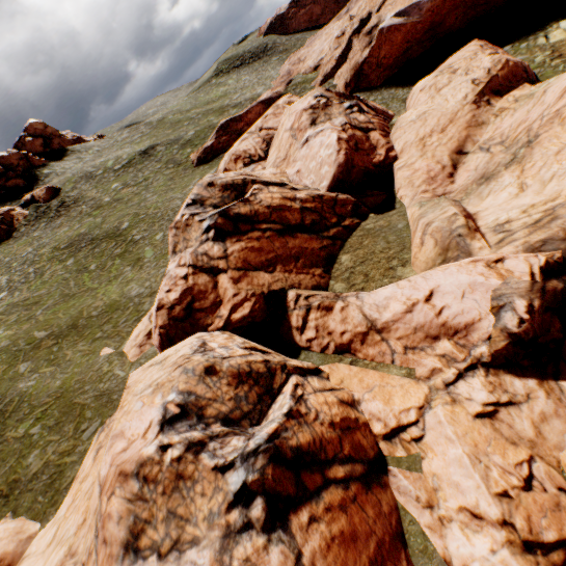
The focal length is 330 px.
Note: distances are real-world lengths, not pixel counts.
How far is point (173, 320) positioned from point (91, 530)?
10.0 meters

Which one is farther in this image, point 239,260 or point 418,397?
point 239,260

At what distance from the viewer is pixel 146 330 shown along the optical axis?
25267mm

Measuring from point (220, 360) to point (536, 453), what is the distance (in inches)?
497

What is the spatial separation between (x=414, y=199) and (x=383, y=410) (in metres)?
15.2

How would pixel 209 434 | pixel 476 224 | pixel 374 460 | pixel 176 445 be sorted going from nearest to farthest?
pixel 176 445 < pixel 209 434 < pixel 374 460 < pixel 476 224

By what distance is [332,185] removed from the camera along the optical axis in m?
26.4

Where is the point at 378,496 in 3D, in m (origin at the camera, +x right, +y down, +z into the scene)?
(3.59, 7.95, 12.37)

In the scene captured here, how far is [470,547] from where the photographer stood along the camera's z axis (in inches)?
412

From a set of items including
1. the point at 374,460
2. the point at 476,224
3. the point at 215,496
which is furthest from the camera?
the point at 476,224

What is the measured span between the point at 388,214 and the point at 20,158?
62799mm

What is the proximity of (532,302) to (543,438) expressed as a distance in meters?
5.14

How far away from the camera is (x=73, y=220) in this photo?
153 feet

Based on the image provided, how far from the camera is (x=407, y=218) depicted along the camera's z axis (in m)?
22.8

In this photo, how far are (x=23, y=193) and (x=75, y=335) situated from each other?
137 ft

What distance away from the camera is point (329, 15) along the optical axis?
71.9 metres

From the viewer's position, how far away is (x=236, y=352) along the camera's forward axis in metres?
15.8

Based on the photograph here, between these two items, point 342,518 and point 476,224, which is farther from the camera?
point 476,224

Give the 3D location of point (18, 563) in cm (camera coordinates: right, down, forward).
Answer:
(-1229, 1305, 1647)

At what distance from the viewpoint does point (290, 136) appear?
32.5 metres

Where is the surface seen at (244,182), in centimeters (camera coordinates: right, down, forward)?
(-287, -771, 2536)

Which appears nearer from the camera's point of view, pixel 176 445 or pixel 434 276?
pixel 176 445

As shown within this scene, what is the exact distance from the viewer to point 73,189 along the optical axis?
2065 inches
